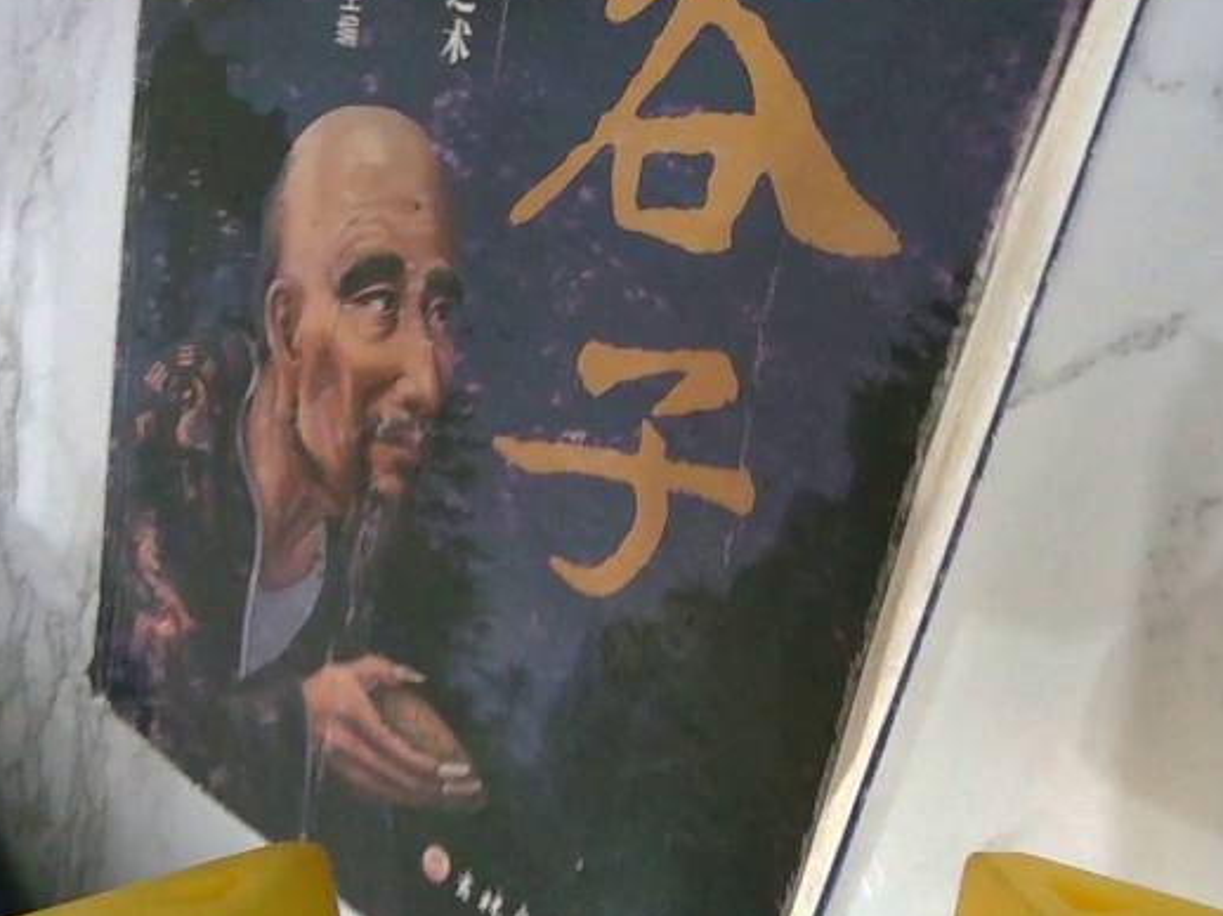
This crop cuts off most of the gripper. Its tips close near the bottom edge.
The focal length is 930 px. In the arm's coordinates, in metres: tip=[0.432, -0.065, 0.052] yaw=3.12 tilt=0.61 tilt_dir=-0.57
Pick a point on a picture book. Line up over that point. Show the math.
Picture book: pixel (598, 437)
Where the gripper would land: (732, 826)
Gap right in the image ≈ -0.018 m
Gap up in the image ≈ 0.045 m
Image right, in the arm's axes = (cos(yaw), sin(yaw)) = (cos(3.12), sin(3.12)) = (-1.000, 0.022)
Image up, in the arm's axes = (-sin(yaw), cos(yaw)) = (-0.022, -1.000)
Move = gap right · image right + gap up · image up = -0.018 · (-1.000, 0.022) + 0.045 · (-0.022, -1.000) = (0.017, -0.045) m
New position = tip + move = (0.432, -0.065) + (0.017, -0.045) = (0.449, -0.110) m
Distance to move = √(0.017² + (-0.045)²) = 0.048 m
Lined up before the move (within 0.02 m)? 0.048 ≥ 0.02, so no
